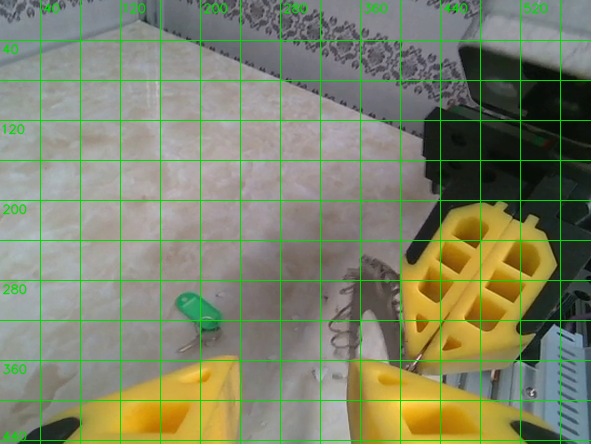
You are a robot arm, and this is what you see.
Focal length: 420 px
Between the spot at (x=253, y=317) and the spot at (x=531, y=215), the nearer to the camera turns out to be the spot at (x=531, y=215).
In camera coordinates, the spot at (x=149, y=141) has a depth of 54 centimeters.
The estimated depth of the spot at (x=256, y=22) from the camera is 77 centimeters.
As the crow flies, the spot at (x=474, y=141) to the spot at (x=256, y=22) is 71 centimeters.
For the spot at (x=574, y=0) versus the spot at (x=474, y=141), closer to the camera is the spot at (x=574, y=0).
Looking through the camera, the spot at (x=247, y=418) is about 32 centimeters away.
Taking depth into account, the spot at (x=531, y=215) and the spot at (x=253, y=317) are 28 centimeters apart.
